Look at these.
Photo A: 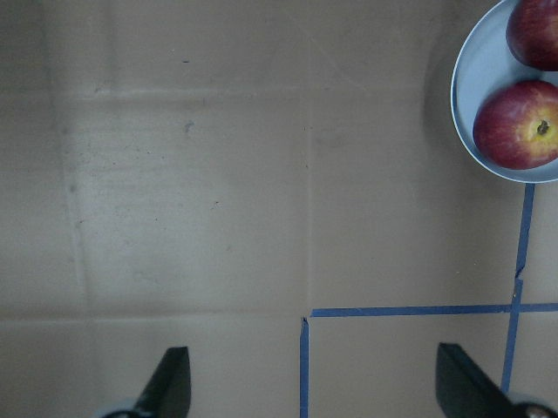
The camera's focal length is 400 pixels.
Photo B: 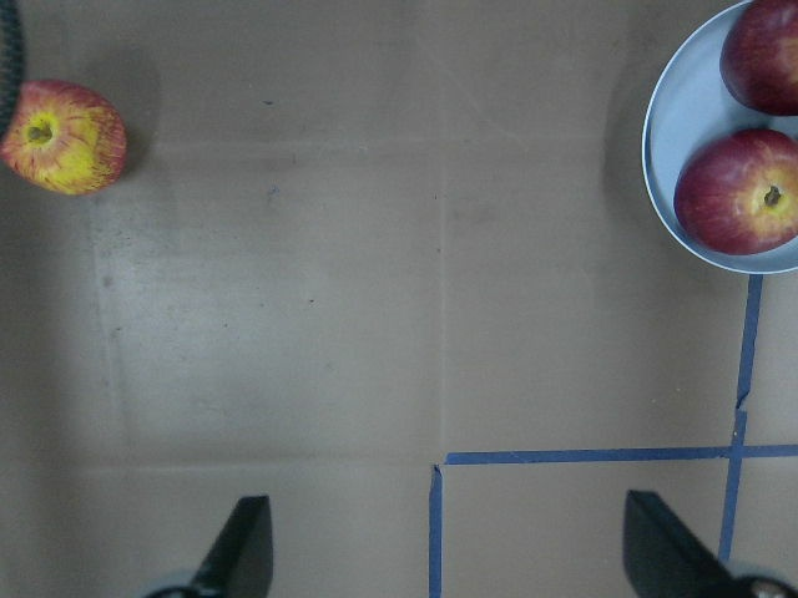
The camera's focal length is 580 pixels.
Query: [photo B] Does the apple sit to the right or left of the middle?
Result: left
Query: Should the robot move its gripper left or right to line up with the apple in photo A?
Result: right
